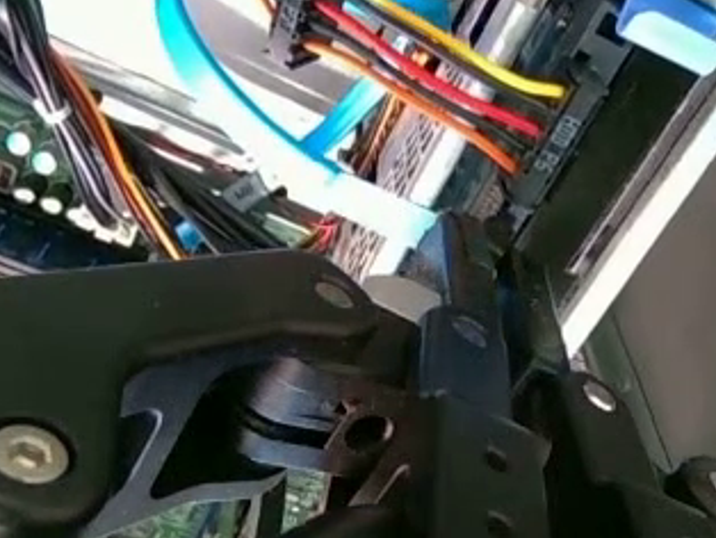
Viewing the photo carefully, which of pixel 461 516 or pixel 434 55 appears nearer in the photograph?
pixel 461 516

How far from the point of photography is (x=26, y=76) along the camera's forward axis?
0.791 feet

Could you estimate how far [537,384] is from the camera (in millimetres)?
127

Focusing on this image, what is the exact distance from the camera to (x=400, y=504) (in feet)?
0.29

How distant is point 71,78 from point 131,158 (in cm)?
2.5

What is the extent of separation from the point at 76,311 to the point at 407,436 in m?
0.04

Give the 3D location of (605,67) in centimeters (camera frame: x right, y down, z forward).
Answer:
(4.2, -3.4, 15.3)

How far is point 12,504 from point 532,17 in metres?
0.12

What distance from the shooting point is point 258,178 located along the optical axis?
0.893 ft

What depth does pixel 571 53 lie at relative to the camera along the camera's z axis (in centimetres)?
15.3

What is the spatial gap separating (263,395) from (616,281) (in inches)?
3.50

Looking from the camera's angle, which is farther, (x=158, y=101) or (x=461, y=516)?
(x=158, y=101)

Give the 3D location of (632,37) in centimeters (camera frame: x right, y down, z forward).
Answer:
(4.3, -3.6, 14.3)

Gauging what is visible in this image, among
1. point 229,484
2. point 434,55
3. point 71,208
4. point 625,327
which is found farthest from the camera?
point 71,208

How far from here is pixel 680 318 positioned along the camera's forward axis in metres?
0.26

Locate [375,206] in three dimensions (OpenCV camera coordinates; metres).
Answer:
(0.003, -0.011, 0.160)

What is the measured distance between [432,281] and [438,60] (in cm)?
3.8

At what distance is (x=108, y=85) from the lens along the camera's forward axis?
12.42 inches

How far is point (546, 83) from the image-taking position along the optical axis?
0.15 meters

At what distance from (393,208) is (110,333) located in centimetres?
8.2

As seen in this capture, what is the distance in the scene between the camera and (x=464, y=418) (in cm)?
9.5

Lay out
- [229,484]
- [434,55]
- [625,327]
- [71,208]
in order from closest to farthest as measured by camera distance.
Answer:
[229,484] → [434,55] → [625,327] → [71,208]

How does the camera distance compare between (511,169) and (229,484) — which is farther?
(511,169)
